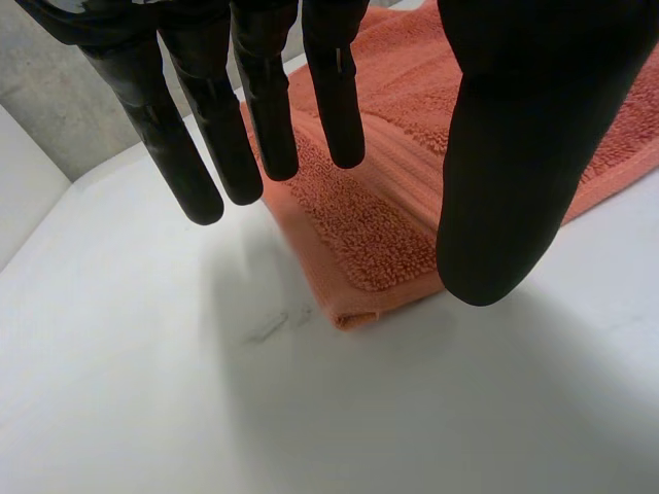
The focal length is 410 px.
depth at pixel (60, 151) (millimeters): 610
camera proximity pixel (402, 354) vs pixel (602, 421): pixel (602, 421)
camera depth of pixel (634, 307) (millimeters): 99
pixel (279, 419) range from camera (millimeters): 113
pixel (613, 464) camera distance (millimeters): 79
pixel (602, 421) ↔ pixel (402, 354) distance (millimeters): 48
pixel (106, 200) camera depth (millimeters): 399
